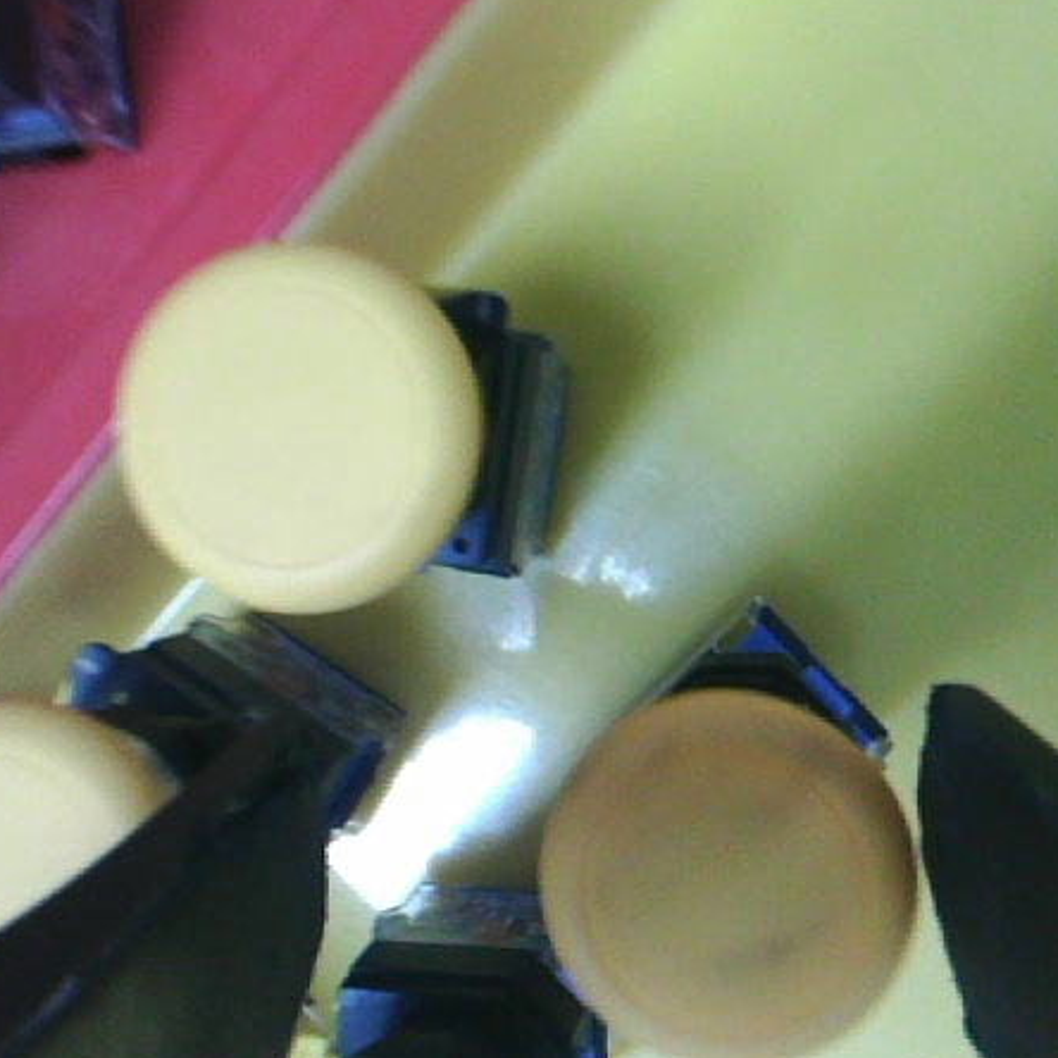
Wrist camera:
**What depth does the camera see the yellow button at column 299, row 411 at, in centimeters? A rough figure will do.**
Looks like 12cm.

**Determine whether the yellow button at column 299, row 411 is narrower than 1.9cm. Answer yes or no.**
no

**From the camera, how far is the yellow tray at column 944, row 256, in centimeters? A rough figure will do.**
18cm from the camera.

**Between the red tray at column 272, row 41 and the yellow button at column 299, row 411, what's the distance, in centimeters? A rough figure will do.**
roughly 10cm

